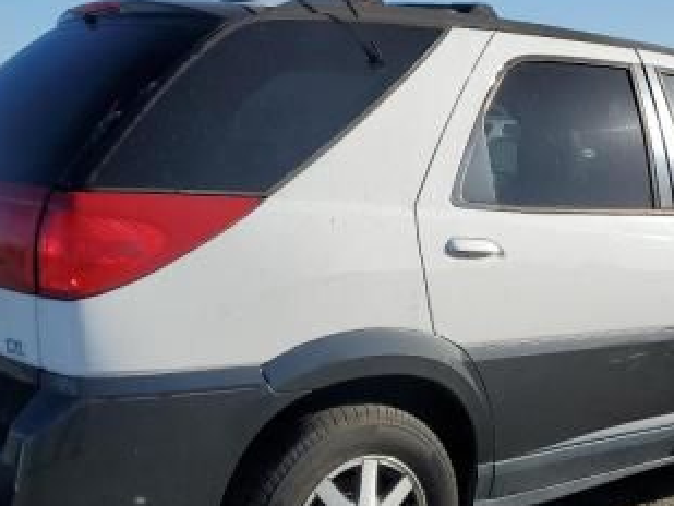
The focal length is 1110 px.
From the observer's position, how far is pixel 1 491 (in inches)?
108

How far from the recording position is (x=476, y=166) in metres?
3.30

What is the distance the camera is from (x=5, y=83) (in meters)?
3.44

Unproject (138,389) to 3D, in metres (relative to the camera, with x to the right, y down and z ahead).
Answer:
(-0.48, 0.33, 2.72)

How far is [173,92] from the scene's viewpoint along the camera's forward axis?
289 cm

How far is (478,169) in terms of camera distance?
3.31 m

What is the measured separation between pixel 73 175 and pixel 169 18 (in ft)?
2.03

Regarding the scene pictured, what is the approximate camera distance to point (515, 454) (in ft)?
11.1

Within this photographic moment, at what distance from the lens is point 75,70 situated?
3171 millimetres

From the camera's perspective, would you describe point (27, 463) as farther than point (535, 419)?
No

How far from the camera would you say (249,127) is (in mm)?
2953

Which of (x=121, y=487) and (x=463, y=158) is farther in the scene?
(x=463, y=158)

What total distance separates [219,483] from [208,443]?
117 millimetres

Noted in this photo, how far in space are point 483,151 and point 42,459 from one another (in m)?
1.54

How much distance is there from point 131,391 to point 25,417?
0.26 metres

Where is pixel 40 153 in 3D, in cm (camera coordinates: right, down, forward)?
(-76, -25, 293)

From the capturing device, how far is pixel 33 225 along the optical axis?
2.76 metres

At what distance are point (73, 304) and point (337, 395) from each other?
0.76m

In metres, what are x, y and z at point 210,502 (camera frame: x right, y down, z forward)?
(-0.32, 0.64, 2.85)

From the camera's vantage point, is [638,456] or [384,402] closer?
[384,402]

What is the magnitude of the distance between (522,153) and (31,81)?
4.85 ft
